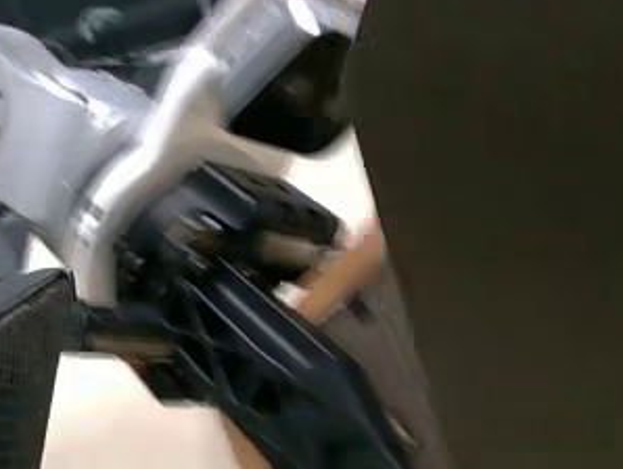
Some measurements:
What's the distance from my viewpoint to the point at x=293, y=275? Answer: 19.9 centimeters
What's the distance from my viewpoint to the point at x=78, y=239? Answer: 20.5 centimeters
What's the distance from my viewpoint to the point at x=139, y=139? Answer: 20.8 centimeters
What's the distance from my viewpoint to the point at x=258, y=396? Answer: 17.2 centimeters
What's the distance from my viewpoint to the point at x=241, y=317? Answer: 17.7 centimeters
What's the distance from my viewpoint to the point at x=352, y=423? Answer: 15.7 centimeters
